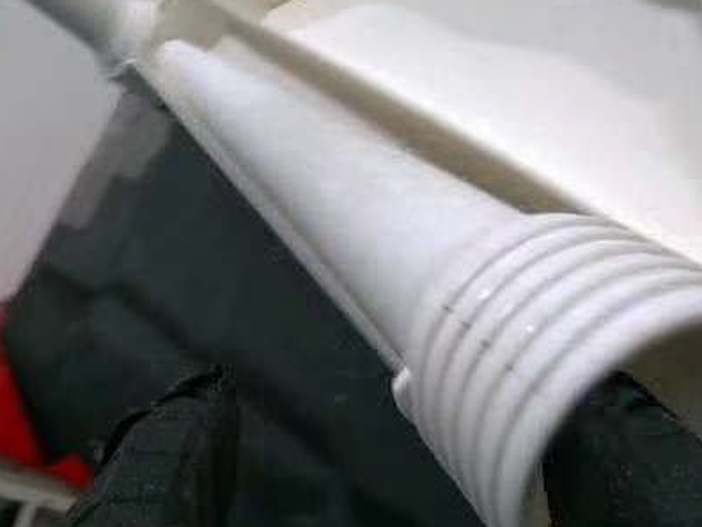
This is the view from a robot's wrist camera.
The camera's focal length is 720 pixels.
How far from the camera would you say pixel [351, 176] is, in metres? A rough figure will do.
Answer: 0.15 metres.
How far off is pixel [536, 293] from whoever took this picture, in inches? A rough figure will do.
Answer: 3 inches.
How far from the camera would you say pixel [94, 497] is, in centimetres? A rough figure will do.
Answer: 7 centimetres.
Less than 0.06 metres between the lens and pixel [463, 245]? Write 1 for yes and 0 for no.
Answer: 0
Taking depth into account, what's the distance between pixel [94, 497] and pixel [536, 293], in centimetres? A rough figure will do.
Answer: 5 centimetres.
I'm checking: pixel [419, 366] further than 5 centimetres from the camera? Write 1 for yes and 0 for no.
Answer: 1
